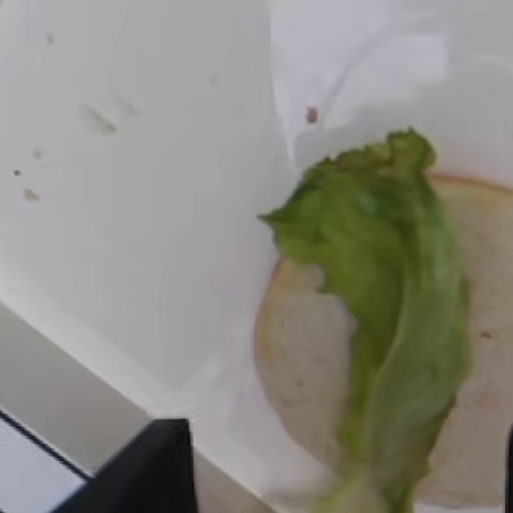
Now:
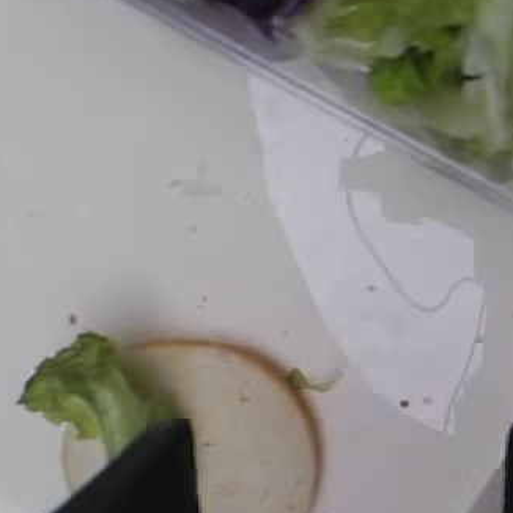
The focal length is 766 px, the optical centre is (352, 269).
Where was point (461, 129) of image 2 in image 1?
out of view
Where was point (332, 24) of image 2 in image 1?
out of view
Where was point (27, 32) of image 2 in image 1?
out of view
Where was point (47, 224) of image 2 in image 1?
out of view
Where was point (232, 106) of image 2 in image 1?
out of view
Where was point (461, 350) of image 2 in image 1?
out of view
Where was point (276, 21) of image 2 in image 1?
out of view
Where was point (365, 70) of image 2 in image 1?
out of view
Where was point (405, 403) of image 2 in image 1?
out of view
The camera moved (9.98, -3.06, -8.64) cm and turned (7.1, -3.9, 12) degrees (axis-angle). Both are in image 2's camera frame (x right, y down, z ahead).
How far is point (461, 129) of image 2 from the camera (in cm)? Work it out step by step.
In image 1: out of view, so can't triangulate
Depth by eye ≈ 21.1 cm
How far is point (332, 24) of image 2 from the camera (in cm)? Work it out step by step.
In image 1: out of view, so can't triangulate
Depth by eye ≈ 21.0 cm
